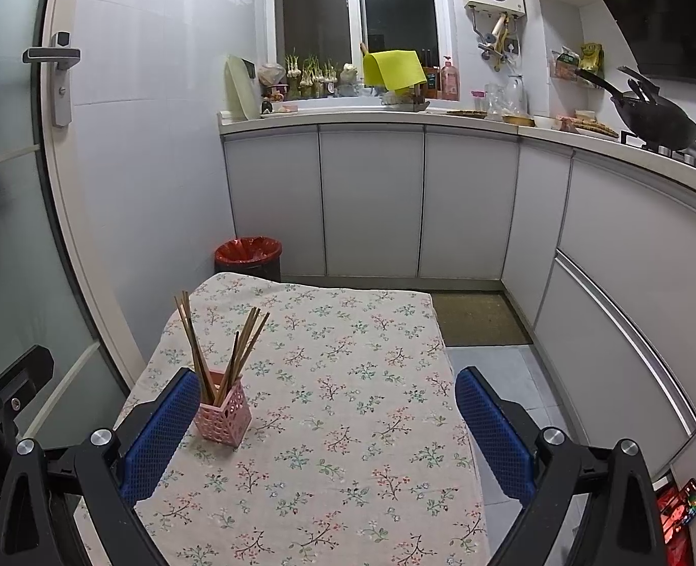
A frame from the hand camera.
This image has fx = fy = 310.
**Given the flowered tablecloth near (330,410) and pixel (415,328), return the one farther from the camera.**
Pixel (415,328).

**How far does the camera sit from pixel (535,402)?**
83.2 centimetres.

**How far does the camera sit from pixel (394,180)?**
117.6 centimetres.

